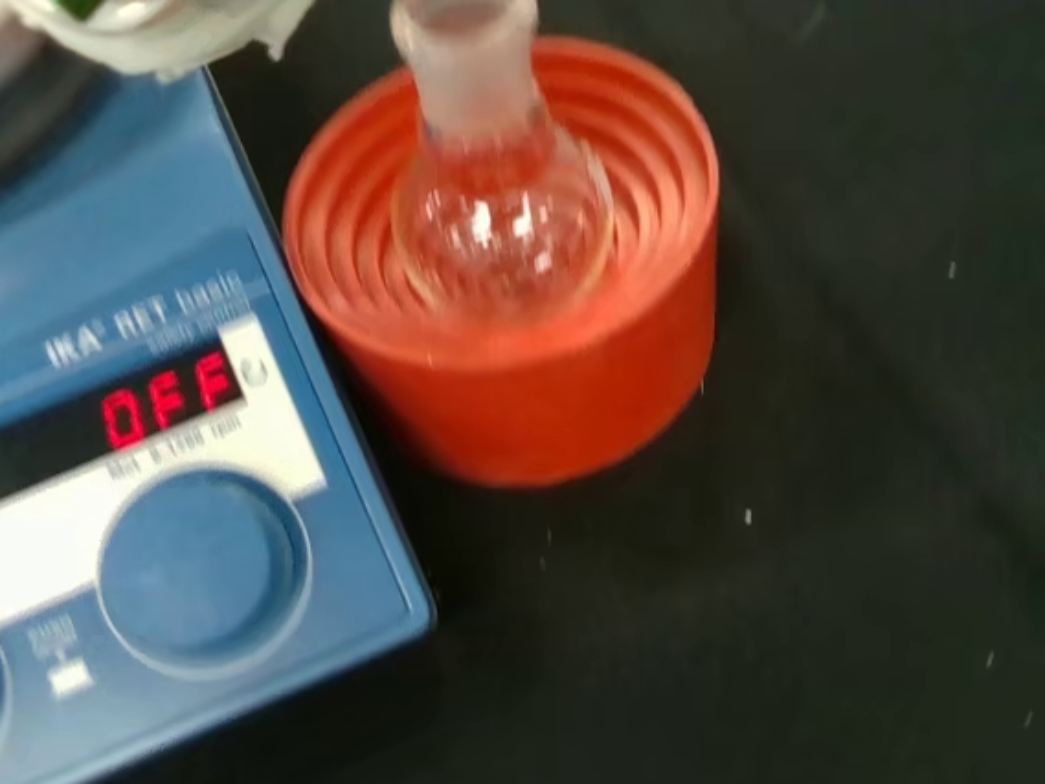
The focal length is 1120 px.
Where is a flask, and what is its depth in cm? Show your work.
Pixel: (496, 191)
Edges: (412, 159), (594, 155)
Size in pixels = √((594 - 412)² + (159 - 155)²) = 182 px
True size ≈ 3.8 cm
Depth = focal length · true size / size in pixels = 1120 · 3.8 / 182 = 23.4 cm
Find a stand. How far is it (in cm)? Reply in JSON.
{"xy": [511, 364], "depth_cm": 21.8}
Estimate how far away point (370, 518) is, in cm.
21.9
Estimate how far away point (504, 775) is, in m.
0.222
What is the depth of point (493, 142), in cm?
22.0
